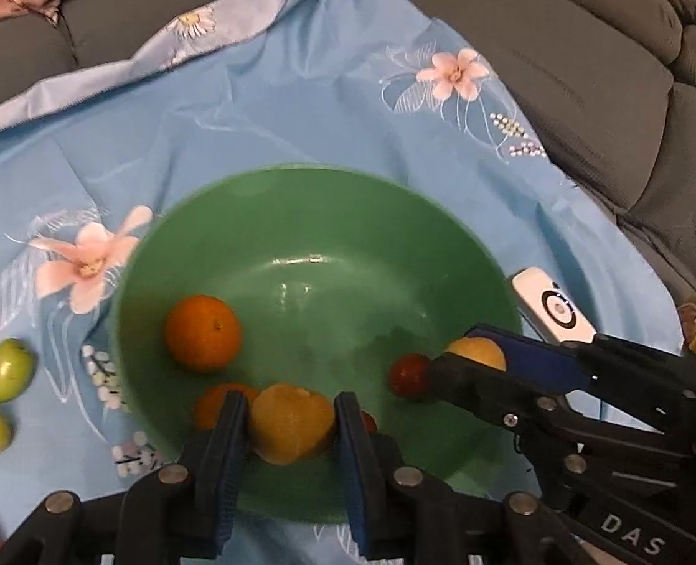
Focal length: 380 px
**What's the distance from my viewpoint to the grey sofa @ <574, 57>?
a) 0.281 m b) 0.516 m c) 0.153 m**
b)

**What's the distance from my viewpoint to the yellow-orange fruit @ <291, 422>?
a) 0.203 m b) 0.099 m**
b)

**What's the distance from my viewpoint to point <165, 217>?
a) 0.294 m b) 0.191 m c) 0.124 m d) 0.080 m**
b)

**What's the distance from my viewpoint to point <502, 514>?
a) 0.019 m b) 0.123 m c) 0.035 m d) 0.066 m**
d)

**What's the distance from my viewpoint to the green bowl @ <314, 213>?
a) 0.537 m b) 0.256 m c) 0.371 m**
b)

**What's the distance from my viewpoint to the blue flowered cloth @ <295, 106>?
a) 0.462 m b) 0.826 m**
a)

